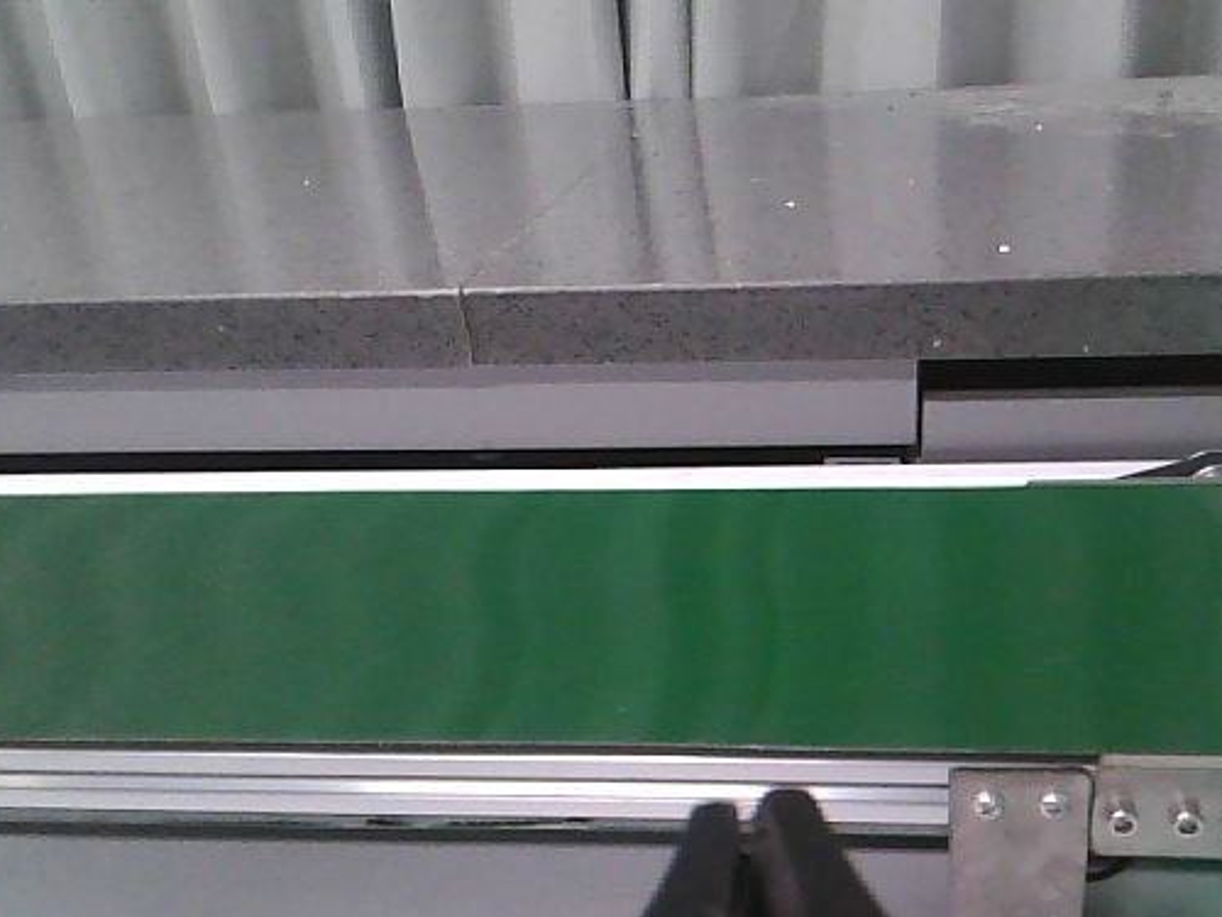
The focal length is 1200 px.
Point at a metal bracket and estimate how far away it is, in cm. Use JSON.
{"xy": [1020, 820], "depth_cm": 29.8}
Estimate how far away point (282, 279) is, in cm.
62.9
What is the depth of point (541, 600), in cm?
37.3
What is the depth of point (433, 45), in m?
1.193
